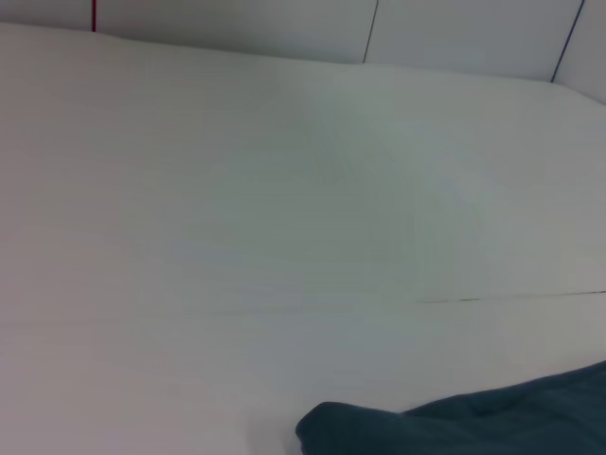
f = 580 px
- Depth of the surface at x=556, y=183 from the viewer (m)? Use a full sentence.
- The surface at x=556, y=183 appears at a camera distance of 0.592 m.
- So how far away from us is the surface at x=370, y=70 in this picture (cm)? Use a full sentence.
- Relative to the camera, the surface at x=370, y=70 sits at a depth of 87.7 cm.
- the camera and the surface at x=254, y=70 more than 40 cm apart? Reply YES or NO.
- YES
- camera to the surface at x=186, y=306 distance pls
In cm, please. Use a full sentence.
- The camera sees the surface at x=186, y=306 at a depth of 31.4 cm.
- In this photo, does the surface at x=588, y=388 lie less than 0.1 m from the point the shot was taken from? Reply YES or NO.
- NO
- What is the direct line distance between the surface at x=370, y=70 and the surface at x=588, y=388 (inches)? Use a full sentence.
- Measured in 3D, the distance from the surface at x=370, y=70 to the surface at x=588, y=388 is 25.7 in.
